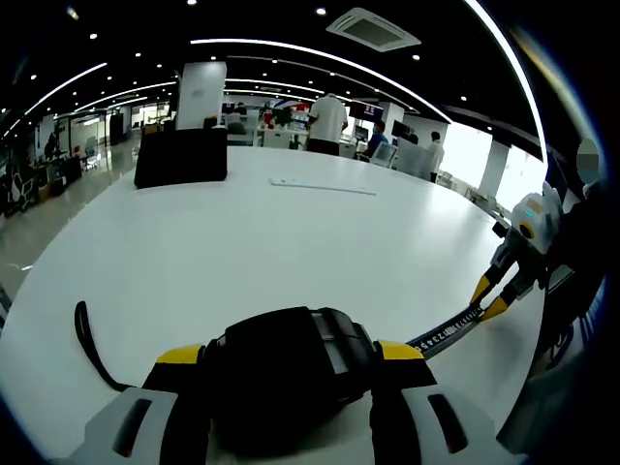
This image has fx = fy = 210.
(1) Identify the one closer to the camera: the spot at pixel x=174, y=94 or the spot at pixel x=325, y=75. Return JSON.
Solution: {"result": "spot at pixel x=174, y=94"}
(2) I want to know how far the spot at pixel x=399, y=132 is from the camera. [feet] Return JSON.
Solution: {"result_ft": 11.3}
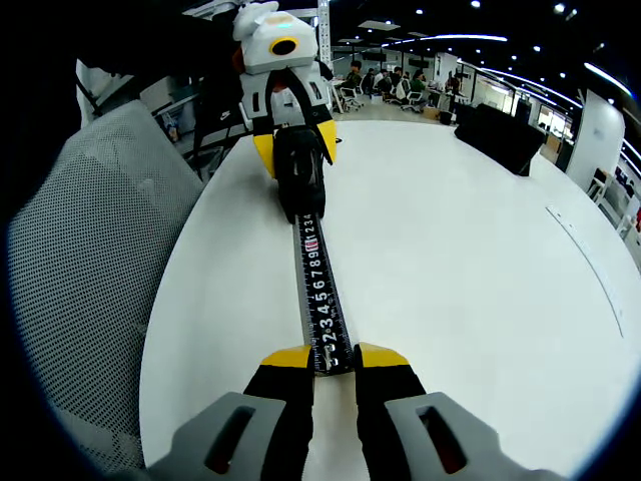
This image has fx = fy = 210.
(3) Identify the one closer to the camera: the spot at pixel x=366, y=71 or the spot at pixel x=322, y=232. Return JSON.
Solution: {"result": "spot at pixel x=322, y=232"}
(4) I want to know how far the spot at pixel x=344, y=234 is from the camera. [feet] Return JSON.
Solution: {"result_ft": 0.6}
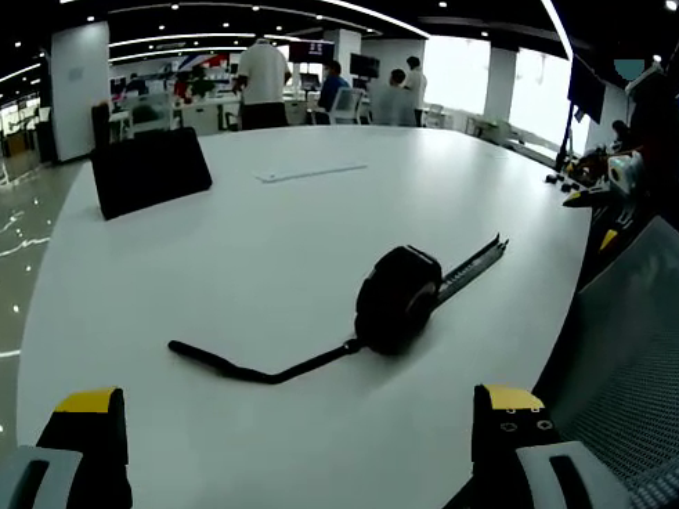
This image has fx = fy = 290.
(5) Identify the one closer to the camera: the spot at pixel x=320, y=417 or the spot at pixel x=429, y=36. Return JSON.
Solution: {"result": "spot at pixel x=320, y=417"}
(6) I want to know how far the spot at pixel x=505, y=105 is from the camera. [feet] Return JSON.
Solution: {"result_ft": 14.9}
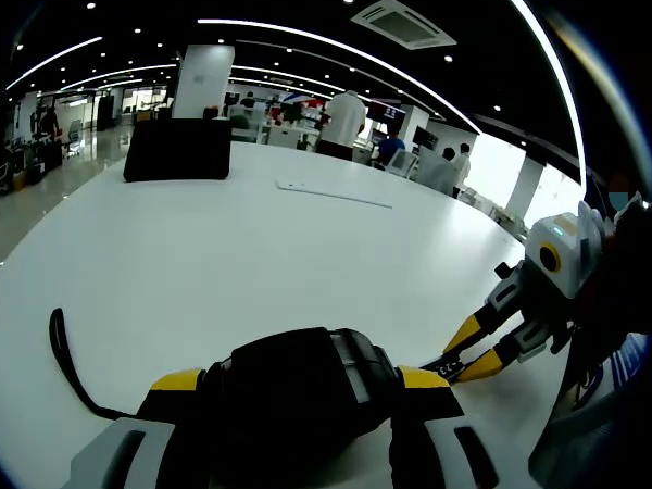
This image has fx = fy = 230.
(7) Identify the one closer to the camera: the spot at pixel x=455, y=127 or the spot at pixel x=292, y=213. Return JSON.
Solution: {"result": "spot at pixel x=292, y=213"}
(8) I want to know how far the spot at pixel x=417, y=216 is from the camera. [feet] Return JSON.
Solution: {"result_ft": 1.7}
